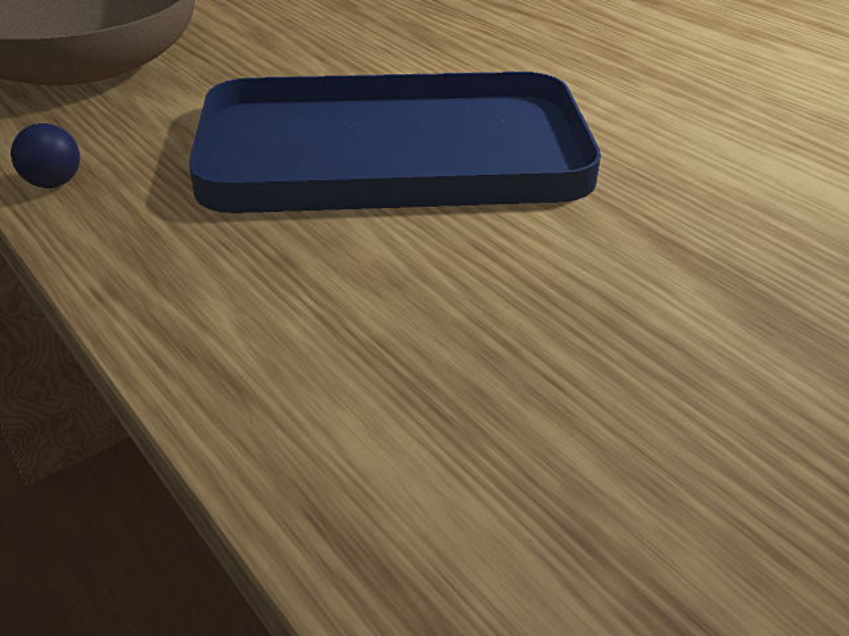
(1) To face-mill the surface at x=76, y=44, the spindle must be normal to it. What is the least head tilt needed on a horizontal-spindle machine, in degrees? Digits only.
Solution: 4
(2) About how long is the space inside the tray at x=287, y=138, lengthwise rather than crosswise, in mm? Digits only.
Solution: 274
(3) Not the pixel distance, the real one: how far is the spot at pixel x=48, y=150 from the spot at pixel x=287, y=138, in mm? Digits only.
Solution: 167
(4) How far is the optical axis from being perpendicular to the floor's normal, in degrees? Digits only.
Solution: 39
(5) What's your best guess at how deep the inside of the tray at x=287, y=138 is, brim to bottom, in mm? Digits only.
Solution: 20
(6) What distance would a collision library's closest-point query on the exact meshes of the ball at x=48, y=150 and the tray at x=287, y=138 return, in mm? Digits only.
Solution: 75
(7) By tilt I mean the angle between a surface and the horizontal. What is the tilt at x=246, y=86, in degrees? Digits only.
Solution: 89
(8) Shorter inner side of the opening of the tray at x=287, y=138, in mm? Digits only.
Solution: 160
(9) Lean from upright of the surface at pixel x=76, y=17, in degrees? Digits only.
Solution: 60
